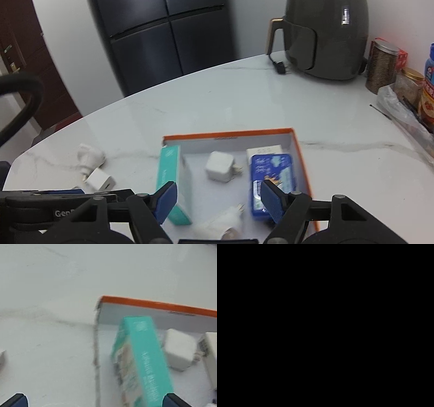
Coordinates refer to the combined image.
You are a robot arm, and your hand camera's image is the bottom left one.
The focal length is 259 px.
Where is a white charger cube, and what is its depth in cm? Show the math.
Pixel: (179, 348)
Opposite edges: (175, 329), (188, 367)
Size in the image = sqrt((188 - 175)**2 + (367 - 329)**2) = 40 px
Physical size ~ 5.0 cm
Distance from the camera = focal length * physical size / size in the image = 259 * 5.0 / 40 = 32.4 cm
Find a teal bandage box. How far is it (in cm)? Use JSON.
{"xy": [141, 372], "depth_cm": 22.3}
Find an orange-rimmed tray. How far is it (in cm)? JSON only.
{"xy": [172, 310], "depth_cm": 31.8}
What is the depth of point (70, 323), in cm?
33.2
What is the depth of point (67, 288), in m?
0.370
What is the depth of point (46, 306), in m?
0.343
